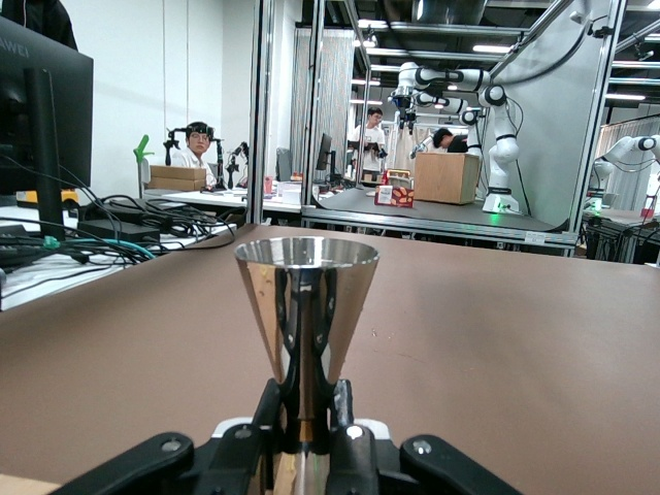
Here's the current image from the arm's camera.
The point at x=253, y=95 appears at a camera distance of one hundred seventeen centimetres.
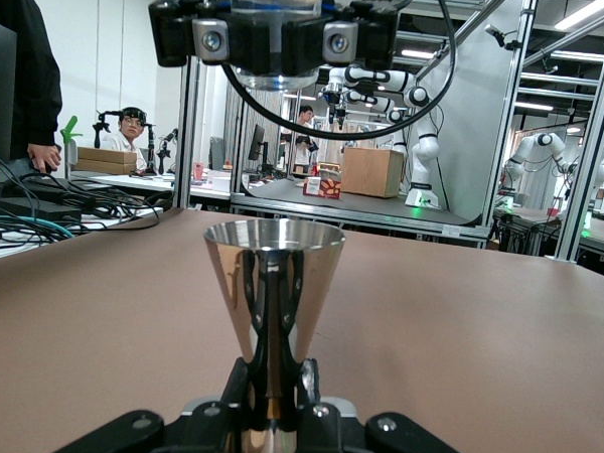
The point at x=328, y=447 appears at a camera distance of nine centimetres.
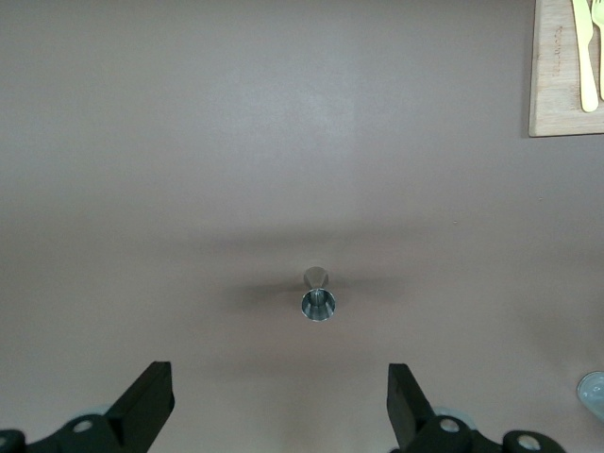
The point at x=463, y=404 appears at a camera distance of sixty-six centimetres.
